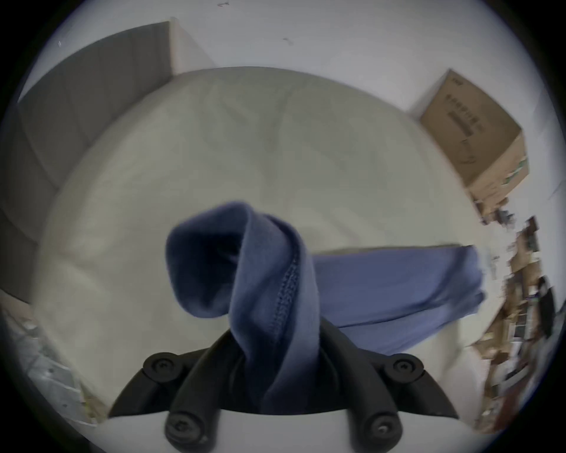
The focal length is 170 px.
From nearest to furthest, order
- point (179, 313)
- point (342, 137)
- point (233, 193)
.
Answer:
point (179, 313) → point (233, 193) → point (342, 137)

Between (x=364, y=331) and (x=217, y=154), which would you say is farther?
(x=217, y=154)

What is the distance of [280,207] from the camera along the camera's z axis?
0.698ft

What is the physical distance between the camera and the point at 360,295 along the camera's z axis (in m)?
0.160

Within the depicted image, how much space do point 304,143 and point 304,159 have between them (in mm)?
47

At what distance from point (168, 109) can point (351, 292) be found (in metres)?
0.553

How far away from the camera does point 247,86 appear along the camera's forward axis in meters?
0.397

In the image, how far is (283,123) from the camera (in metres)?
0.306

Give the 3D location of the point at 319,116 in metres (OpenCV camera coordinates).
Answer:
(0.092, -0.279, 0.354)

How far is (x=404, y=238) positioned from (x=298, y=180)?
201 millimetres

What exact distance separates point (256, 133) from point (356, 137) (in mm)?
234

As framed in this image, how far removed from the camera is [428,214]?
0.279 m

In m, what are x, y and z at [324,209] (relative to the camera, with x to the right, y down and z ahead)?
(0.056, -0.025, 0.224)

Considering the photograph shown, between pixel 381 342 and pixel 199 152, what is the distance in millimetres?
370

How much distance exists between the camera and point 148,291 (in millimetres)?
135

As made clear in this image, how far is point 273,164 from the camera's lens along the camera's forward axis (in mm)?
245

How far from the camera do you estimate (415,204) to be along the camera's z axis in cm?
28.1

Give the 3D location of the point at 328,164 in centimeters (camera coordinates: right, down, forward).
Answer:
(7.8, -10.8, 26.9)

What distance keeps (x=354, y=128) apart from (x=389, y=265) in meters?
0.355

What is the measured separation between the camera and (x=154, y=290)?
0.138 meters

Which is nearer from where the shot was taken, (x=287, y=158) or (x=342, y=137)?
(x=287, y=158)

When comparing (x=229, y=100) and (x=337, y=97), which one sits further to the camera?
(x=337, y=97)

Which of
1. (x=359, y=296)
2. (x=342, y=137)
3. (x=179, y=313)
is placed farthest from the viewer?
(x=342, y=137)
